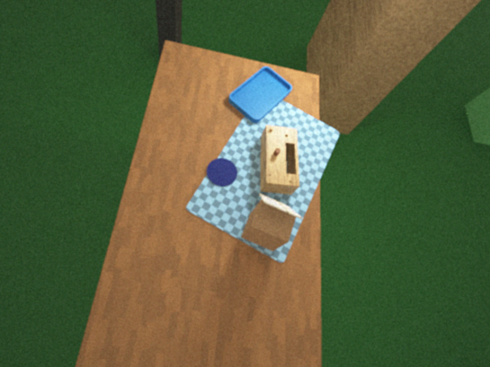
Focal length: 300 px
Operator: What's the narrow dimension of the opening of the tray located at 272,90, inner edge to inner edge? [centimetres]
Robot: 12.1 centimetres
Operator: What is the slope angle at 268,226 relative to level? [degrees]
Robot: 1 degree
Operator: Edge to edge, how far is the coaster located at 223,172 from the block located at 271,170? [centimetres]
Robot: 7.3 centimetres
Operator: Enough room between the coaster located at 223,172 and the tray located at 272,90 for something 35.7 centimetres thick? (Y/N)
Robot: N
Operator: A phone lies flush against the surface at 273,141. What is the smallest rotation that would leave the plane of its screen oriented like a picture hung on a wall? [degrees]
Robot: 90 degrees
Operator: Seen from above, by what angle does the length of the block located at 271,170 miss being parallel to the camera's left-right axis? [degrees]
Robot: 88 degrees
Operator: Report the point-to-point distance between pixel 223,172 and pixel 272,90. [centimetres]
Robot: 37.4 centimetres
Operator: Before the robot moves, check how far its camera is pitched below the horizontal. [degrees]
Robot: 65 degrees
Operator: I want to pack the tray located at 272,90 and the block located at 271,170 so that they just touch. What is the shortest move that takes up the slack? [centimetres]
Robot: 5.1 centimetres
